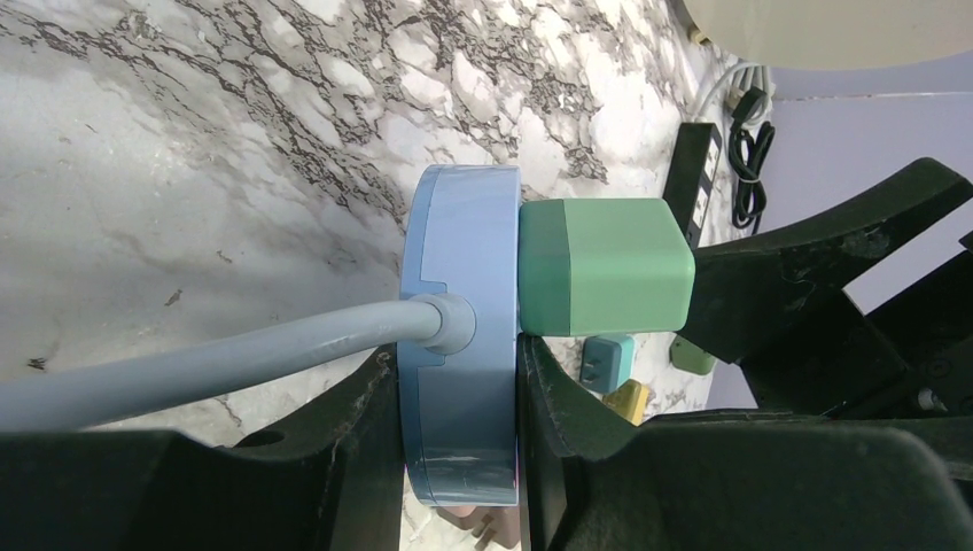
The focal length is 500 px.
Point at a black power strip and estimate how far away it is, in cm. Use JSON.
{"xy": [698, 149], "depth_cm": 47.2}
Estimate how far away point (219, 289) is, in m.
0.165
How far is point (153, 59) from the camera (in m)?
0.139
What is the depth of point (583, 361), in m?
0.399
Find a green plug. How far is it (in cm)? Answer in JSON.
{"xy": [606, 270], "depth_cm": 12.6}
